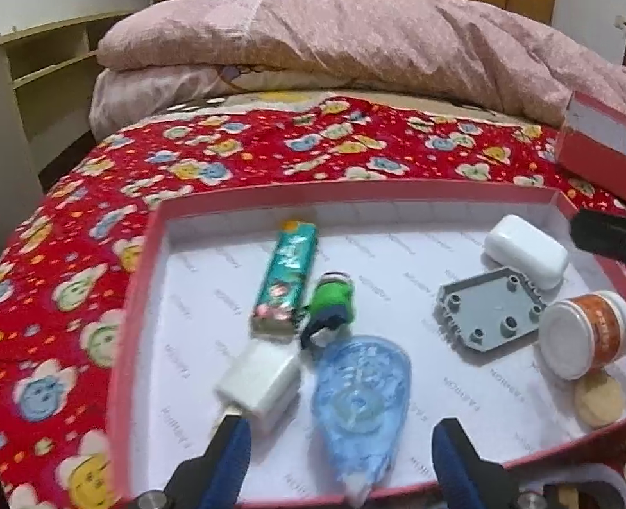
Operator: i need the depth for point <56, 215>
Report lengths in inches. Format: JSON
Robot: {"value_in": 12.2}
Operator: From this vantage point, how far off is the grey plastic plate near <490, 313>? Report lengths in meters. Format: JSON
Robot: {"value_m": 0.198}
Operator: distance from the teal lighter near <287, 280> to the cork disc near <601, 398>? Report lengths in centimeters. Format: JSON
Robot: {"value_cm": 17.8}
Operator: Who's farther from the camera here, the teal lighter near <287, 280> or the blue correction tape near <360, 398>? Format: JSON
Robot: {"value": "teal lighter"}
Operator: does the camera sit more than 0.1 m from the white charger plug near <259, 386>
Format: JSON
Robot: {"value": true}
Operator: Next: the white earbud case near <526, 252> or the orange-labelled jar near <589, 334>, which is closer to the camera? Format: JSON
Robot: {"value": "orange-labelled jar"}
